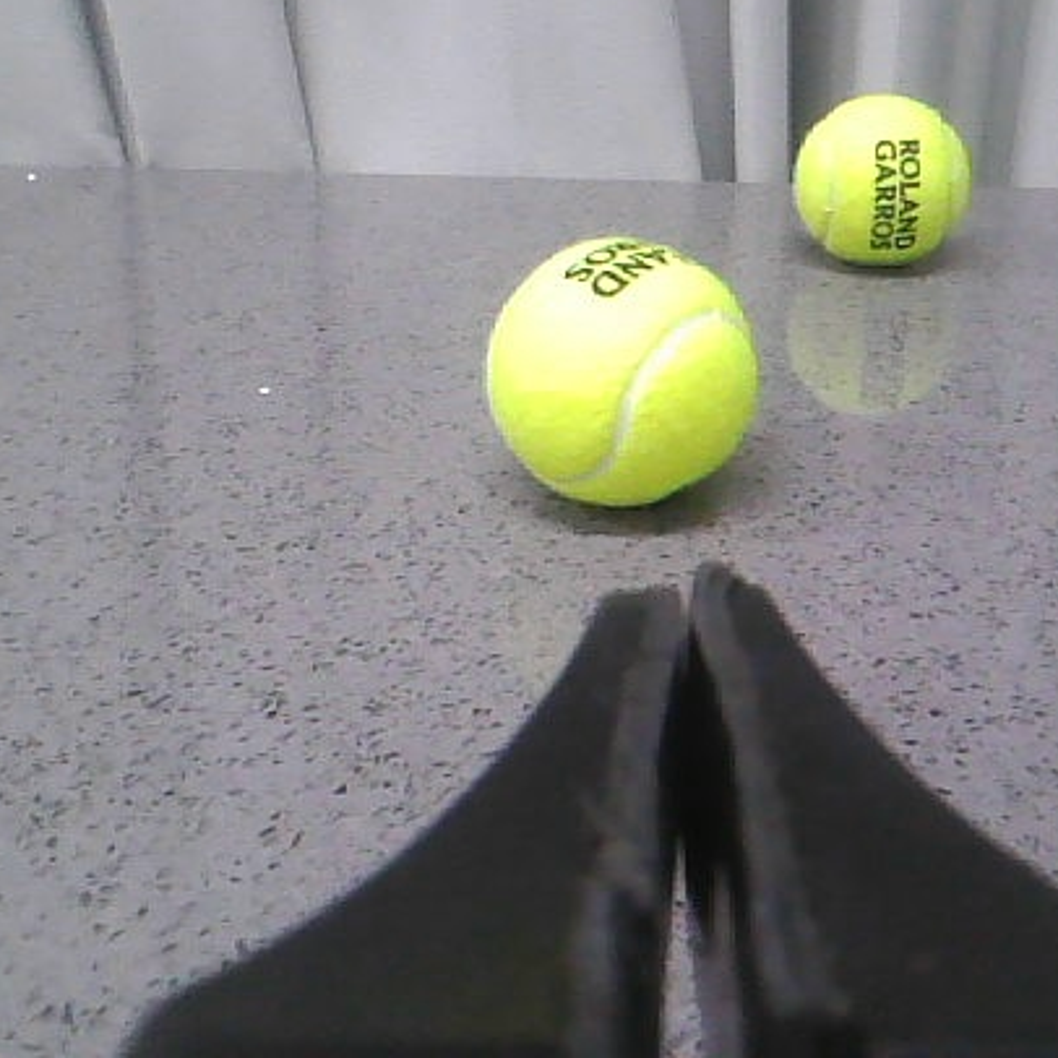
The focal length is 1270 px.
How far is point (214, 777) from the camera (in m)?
0.238
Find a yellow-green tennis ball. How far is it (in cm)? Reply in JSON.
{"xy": [618, 373], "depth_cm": 29.8}
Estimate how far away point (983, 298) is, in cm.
48.9
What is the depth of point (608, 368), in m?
0.298
